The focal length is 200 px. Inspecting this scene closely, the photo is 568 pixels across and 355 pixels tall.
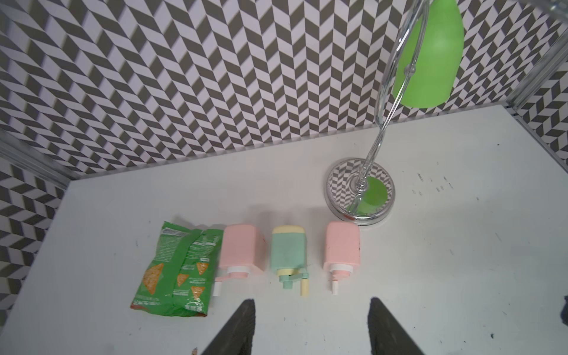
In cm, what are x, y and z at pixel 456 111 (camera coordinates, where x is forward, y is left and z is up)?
(54.8, -44.3, 19.3)

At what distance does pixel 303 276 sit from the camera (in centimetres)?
29.6

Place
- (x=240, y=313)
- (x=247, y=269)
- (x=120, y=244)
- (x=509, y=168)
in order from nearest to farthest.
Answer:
1. (x=240, y=313)
2. (x=247, y=269)
3. (x=120, y=244)
4. (x=509, y=168)

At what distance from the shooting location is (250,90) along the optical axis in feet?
1.337

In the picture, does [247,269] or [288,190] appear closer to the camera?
[247,269]

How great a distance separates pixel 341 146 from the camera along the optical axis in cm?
50.3

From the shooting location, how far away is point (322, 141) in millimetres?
516

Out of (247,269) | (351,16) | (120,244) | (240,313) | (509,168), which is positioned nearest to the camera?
(240,313)

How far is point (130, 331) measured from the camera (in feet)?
1.072

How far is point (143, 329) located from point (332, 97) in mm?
546

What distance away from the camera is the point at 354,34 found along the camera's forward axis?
14.19 inches

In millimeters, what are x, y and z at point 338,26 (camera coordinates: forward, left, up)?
(346, -76, 260)

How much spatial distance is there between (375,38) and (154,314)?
0.607 metres

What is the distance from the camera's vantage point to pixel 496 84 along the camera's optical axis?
1.643 feet

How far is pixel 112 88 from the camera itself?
360 millimetres

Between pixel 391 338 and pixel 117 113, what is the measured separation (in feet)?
1.781

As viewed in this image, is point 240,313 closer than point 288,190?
Yes

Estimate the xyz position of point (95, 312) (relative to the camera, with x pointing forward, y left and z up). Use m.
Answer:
(0.344, 0.347, -0.205)

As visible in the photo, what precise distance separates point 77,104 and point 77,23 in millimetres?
147

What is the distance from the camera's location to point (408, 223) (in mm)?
394

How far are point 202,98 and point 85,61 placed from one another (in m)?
0.174

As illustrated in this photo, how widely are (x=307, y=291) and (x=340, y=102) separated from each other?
1.247 ft

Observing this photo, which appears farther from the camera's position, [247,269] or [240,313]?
[247,269]
